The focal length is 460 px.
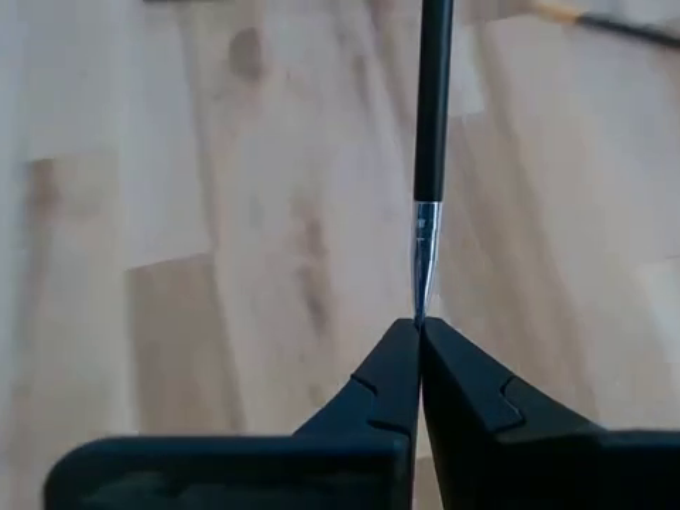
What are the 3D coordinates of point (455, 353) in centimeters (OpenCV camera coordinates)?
(2.1, 1.8, 8.1)

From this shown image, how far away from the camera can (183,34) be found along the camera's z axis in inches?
9.57

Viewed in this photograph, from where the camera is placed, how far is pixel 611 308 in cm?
18.3

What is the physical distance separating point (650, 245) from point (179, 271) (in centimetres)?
20.7

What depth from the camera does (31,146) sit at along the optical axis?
23.4 centimetres

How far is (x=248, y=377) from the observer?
193 mm

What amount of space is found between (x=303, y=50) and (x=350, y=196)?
0.084 m

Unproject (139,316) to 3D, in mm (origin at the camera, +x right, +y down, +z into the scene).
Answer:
(-86, 27, 205)

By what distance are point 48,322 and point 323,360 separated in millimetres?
121

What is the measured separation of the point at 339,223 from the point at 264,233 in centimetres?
3.4

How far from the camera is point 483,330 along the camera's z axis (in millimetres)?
187

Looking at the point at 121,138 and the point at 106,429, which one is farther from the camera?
the point at 121,138

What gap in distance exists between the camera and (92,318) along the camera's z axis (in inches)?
8.16

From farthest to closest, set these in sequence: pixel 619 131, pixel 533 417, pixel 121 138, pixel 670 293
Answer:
pixel 121 138 → pixel 619 131 → pixel 670 293 → pixel 533 417

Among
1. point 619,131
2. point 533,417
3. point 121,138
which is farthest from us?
point 121,138

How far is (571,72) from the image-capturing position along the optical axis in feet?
0.703

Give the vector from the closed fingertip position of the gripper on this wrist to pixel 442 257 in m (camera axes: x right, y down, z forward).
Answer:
(0.025, -0.018, 0.089)

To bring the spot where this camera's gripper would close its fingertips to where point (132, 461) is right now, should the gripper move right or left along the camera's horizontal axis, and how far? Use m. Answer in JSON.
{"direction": "left", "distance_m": 0.036}

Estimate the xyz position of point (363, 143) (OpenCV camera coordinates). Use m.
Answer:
(0.011, -0.052, 0.216)

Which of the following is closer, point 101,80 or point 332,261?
point 332,261

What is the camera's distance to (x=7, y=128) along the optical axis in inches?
9.38

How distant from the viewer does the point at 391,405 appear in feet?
0.207

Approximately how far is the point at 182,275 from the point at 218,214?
1.24 inches

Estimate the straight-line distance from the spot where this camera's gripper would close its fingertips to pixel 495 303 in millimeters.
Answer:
93

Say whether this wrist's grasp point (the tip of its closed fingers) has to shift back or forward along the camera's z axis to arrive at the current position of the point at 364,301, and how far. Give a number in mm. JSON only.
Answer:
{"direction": "forward", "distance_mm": 88}

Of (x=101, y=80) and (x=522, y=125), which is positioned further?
(x=101, y=80)
